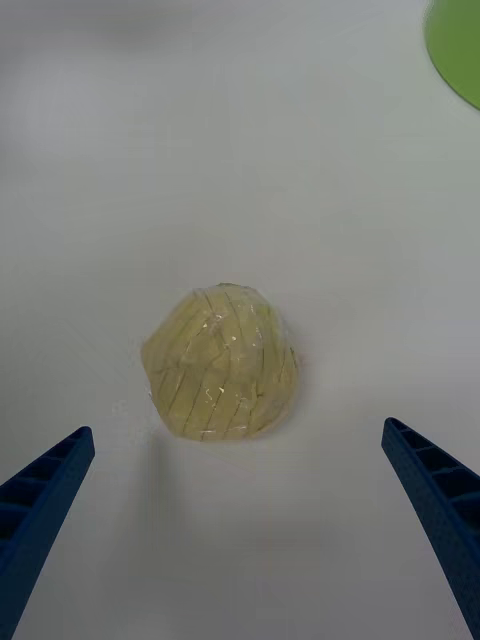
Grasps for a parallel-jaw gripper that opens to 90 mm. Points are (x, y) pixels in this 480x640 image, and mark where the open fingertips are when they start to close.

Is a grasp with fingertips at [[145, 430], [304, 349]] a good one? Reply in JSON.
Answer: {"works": true}

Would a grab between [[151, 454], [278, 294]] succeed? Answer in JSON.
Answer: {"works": true}

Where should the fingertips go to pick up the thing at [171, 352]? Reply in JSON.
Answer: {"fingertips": [[119, 385], [316, 352]]}

